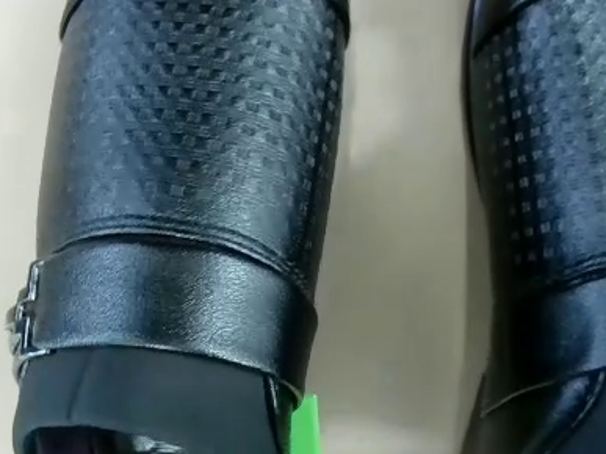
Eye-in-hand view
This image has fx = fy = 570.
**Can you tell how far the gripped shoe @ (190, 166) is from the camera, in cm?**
approximately 11.4 centimeters

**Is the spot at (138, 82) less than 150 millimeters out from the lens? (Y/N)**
Y

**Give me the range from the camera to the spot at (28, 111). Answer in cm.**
approximately 18.0 centimeters

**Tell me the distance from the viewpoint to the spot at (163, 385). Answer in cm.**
approximately 10.1 centimeters

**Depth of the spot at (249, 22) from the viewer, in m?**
approximately 0.125 meters

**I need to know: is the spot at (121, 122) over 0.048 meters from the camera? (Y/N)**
Y

